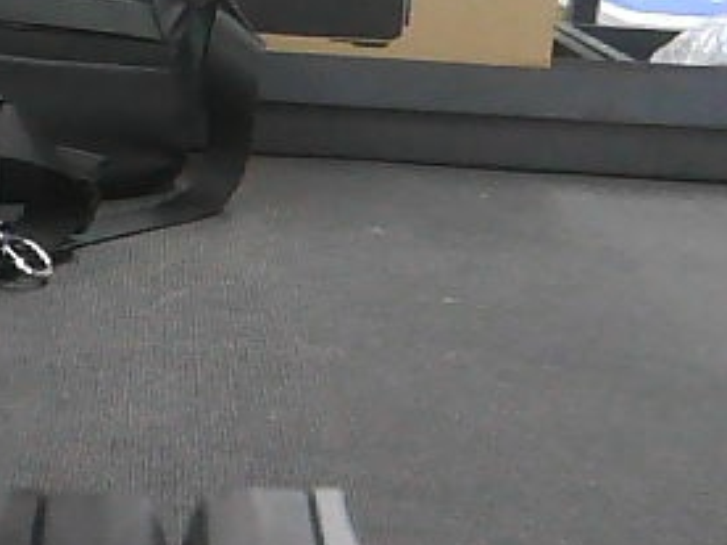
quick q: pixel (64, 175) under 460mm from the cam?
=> Nope
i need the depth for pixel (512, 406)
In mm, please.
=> ~560mm
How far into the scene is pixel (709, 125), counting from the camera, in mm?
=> ~945mm
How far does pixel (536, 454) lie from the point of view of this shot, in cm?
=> ~52.1cm
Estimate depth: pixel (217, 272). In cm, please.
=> ~67.8cm
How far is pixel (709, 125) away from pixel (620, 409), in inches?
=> ~16.8in
